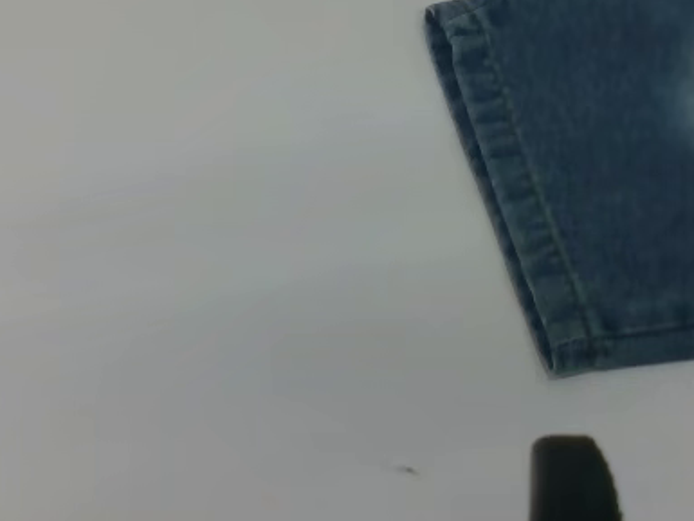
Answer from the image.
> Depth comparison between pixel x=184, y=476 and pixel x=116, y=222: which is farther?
Pixel x=116, y=222.
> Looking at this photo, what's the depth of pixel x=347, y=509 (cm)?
36.2 cm.
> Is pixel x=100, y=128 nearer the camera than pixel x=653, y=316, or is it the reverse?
Pixel x=653, y=316.
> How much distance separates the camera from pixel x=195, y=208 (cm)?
43.0 cm.
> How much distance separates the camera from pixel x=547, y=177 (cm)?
42.5 cm.
